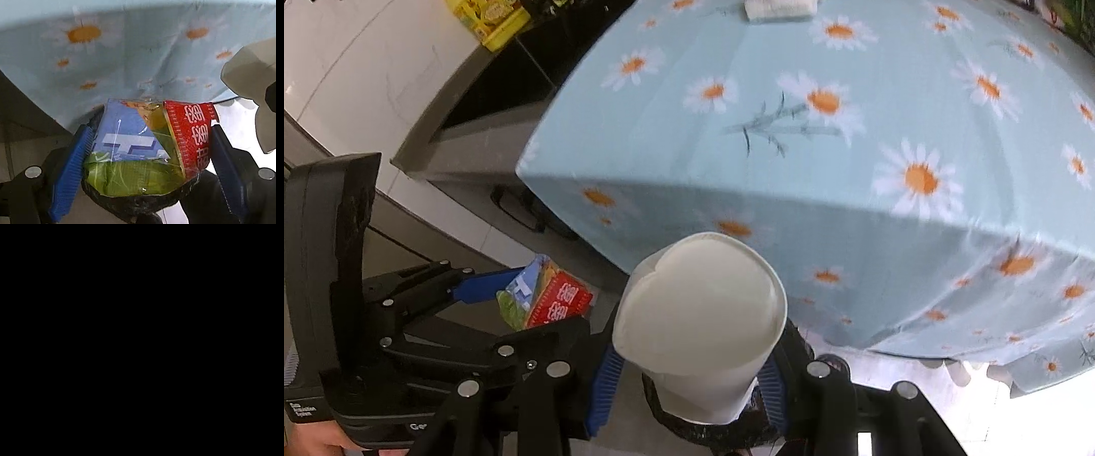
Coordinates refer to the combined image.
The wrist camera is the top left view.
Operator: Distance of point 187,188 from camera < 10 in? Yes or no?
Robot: No
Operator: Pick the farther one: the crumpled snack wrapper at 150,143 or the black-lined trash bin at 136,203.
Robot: The black-lined trash bin
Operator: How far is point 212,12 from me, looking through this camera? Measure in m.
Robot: 0.160 m
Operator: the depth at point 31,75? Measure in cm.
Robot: 20.0 cm
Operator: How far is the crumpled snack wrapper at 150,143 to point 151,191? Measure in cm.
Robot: 2.4 cm
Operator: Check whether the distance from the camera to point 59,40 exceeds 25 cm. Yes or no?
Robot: No
